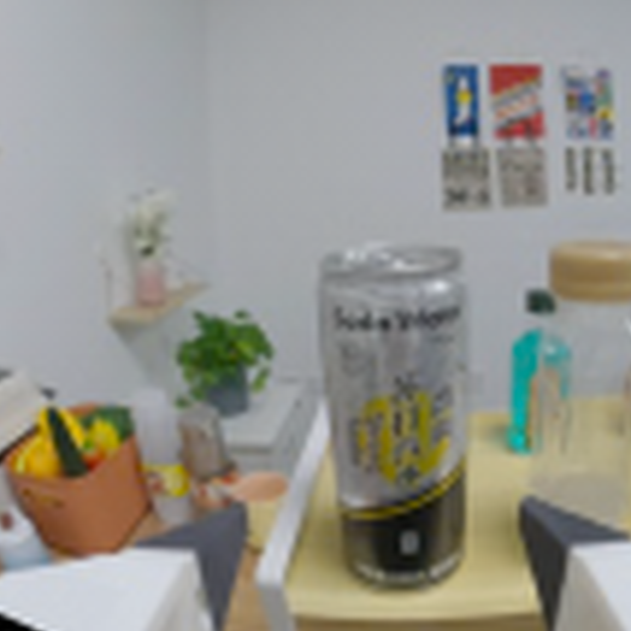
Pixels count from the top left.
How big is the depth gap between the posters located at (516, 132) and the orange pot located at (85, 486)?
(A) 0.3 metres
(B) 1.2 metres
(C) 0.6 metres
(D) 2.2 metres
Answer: (B)
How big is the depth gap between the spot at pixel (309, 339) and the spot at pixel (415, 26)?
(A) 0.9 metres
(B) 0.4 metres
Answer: (B)
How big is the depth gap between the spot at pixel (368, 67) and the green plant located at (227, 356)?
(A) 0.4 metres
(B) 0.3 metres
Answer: (A)
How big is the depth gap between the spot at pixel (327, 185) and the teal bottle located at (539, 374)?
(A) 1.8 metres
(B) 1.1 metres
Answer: (A)
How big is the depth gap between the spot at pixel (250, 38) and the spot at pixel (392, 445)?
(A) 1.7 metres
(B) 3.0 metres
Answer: (A)
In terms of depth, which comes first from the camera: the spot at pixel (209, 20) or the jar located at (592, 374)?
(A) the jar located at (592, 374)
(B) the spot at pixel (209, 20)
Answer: (A)
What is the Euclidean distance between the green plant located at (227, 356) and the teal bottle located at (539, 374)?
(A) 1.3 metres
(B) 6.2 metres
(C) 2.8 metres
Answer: (A)
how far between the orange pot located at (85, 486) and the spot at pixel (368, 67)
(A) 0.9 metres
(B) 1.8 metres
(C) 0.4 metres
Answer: (B)
